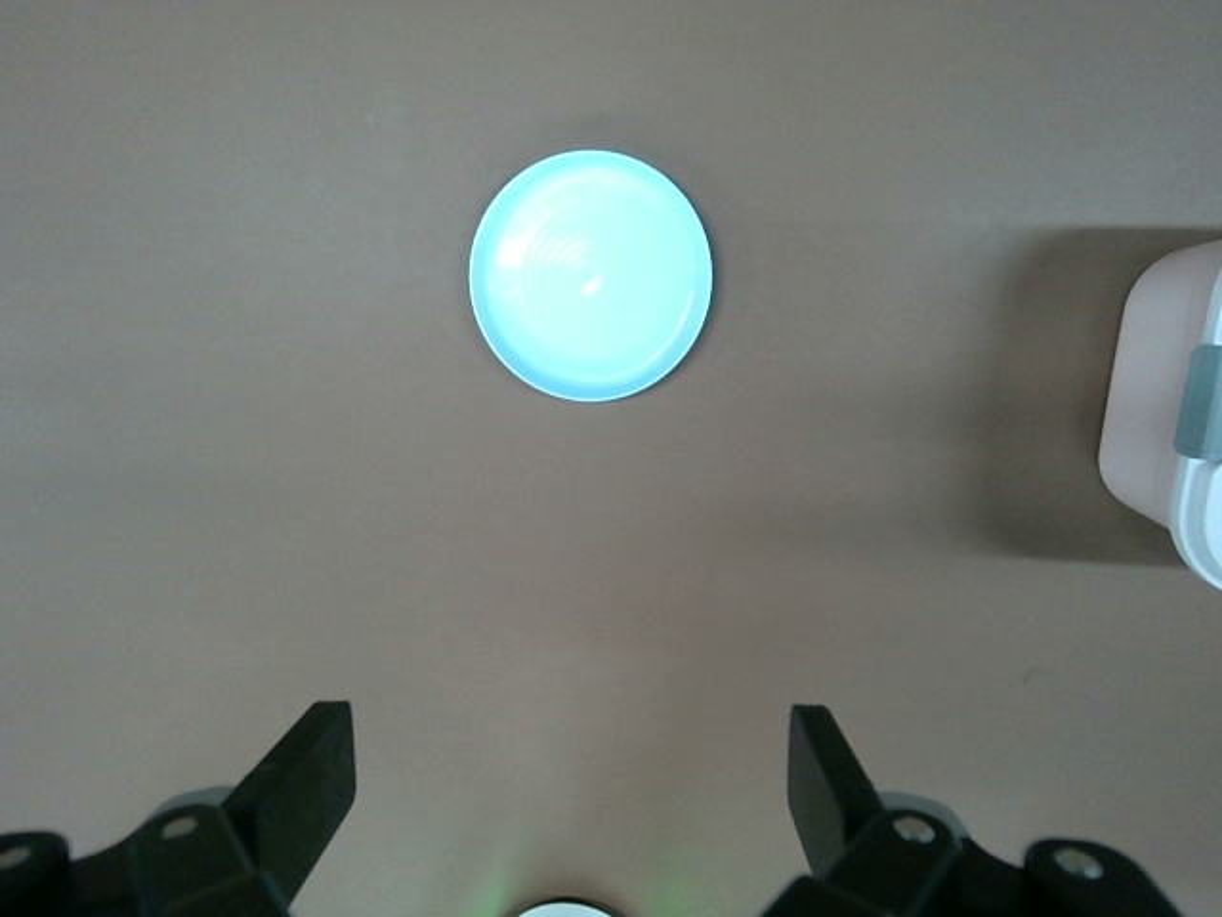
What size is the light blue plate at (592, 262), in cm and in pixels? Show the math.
Physical span ≈ 18.6 cm
Edge pixels: (590, 151), (590, 400)
Apparent span = 400 - 151 = 249 px
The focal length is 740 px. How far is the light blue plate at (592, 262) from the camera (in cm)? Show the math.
Depth = focal length × physical span / apparent span = 740 × 18.6 / 249 = 55.3 cm
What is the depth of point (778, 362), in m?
0.583
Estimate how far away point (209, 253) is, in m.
0.600
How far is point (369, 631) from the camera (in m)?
0.658
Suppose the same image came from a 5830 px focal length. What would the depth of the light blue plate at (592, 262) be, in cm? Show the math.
Depth = focal length × physical span / apparent span = 5830 × 18.6 / 249 = 435.5 cm
